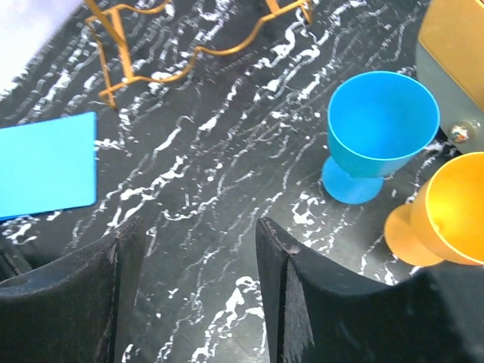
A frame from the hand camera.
**Is the blue cup seen at (383, 115) under 60 millimetres wide? Reply YES or NO.**
NO

**Is the orange cup seen at (466, 224) sitting left or right of the blue cup seen at (383, 115) in the photo?**
right

**Answer up or down. In the frame, which way is the orange cup seen at (466, 224) from the blue cup seen at (383, 115)?**
down

